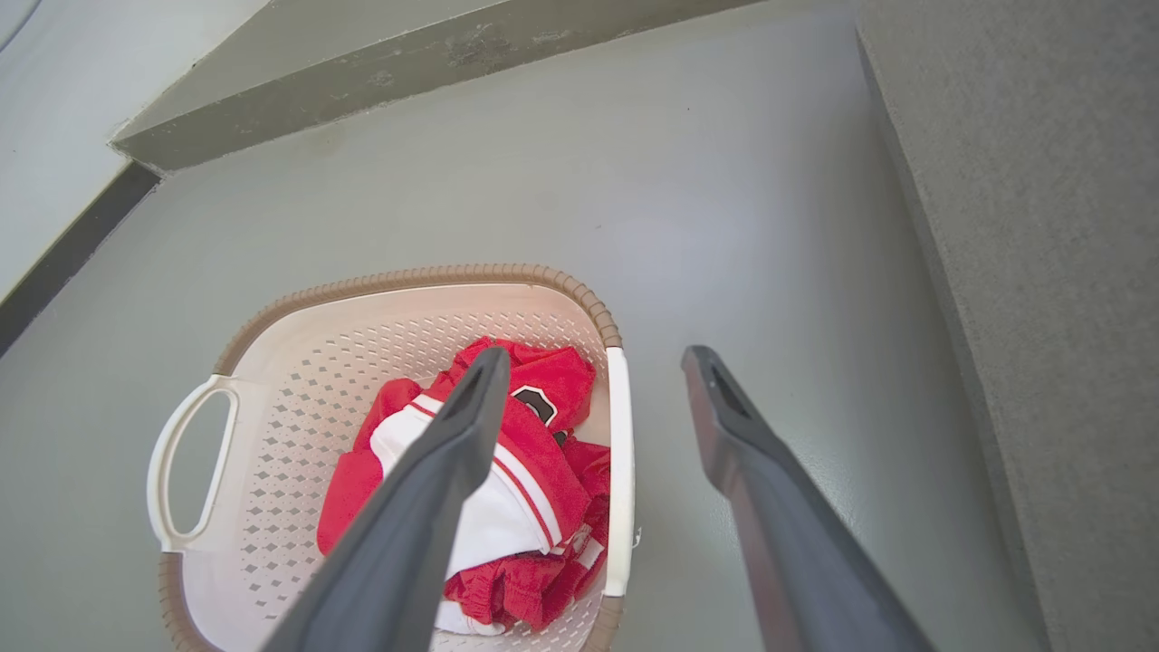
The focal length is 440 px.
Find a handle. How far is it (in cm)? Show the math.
Pixel: (175, 540)
Endpoints: (164, 550), (210, 376)
Size in the image = sqrt((210 - 164)^2 + (550 - 376)^2) = 180 px
Physical size ≈ 10.6 cm
Distance from the camera = focal length * physical size / size in the image = 440 * 10.6 / 180 = 25.9 cm
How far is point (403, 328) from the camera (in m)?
0.324
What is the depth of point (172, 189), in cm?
67.3
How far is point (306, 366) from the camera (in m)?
0.329
